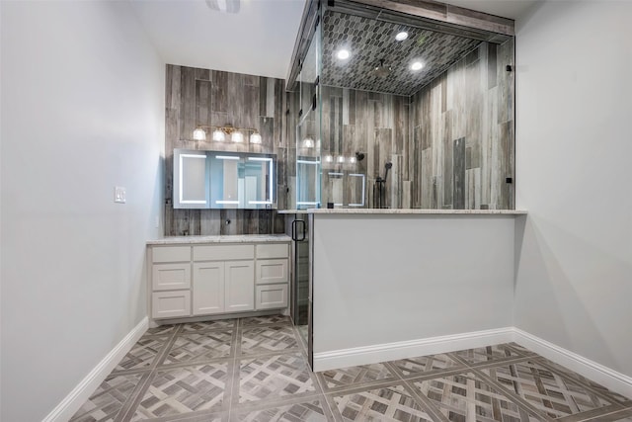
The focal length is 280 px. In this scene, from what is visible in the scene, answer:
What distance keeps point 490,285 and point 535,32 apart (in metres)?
2.07

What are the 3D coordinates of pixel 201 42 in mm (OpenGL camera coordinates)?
(-1145, 1695, -2764)

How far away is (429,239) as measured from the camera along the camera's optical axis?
2.11 meters

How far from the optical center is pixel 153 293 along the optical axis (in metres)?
2.61

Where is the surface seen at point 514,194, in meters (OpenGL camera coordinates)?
(1.72, 0.14, -2.38)

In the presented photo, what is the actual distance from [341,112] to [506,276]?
8.46 ft

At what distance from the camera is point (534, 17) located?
2203 mm

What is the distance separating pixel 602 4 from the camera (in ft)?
5.80

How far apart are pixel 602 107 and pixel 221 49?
3.22 meters

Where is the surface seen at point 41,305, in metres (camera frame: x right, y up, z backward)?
(-1.27, -0.44, -1.28)

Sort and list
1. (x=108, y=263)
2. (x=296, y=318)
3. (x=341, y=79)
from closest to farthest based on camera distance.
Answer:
1. (x=108, y=263)
2. (x=296, y=318)
3. (x=341, y=79)

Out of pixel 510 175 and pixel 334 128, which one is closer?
pixel 510 175

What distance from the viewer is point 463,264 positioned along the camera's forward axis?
2189 mm

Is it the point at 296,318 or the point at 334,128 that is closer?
the point at 296,318

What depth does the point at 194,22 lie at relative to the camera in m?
2.46

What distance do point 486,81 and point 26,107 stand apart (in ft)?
10.8

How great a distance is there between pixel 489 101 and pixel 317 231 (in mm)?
2106

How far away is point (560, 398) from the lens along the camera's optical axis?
161 cm

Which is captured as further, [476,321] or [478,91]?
[478,91]

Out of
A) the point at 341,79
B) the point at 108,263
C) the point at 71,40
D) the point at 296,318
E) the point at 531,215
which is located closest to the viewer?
the point at 71,40

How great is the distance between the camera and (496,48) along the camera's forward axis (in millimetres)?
2527

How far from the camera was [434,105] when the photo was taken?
3.39 metres

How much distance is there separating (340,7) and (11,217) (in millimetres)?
2350
